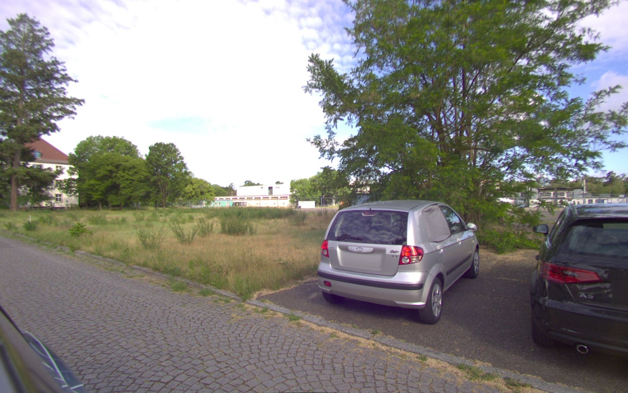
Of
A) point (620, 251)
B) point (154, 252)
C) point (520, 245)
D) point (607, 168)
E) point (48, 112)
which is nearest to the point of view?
point (620, 251)

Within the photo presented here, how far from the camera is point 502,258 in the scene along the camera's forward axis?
24.2ft

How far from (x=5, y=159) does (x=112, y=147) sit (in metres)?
24.7

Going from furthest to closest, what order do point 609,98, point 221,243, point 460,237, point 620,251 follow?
point 221,243 → point 609,98 → point 460,237 → point 620,251

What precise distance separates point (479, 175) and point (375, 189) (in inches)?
98.9

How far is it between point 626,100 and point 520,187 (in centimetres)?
654

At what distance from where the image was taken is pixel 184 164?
56836mm

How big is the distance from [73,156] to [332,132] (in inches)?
3395

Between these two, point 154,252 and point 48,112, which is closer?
point 154,252

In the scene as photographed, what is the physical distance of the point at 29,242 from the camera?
13641mm

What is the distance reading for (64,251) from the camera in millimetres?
11034

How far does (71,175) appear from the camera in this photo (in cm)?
7436

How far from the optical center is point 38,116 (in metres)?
48.8

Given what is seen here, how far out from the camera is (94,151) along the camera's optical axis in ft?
248

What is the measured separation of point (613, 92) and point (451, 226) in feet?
18.6

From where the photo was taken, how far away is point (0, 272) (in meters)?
7.01

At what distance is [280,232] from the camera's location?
14718 mm

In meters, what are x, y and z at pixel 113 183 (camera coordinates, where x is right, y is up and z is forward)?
(-36.29, 2.10, 60.73)

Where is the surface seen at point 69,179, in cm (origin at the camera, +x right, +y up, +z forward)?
(-5521, 352, 7505)

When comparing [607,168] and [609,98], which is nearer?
[609,98]

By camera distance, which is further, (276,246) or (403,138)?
(276,246)

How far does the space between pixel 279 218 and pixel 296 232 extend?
898cm

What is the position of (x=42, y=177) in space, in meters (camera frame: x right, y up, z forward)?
(-39.63, 2.59, 48.42)
